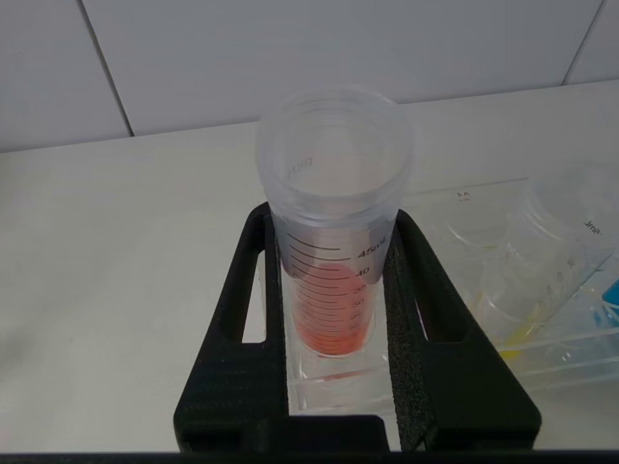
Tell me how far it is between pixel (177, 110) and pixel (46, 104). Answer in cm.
That's roughly 10.3 centimetres.
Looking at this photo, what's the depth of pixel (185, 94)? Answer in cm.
Approximately 33.7 centimetres.
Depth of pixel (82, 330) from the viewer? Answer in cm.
23.7 centimetres.
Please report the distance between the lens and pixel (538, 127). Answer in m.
0.348 metres or so.
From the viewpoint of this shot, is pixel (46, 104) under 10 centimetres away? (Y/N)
N
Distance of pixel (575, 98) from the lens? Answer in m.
Looks like 0.373 metres.
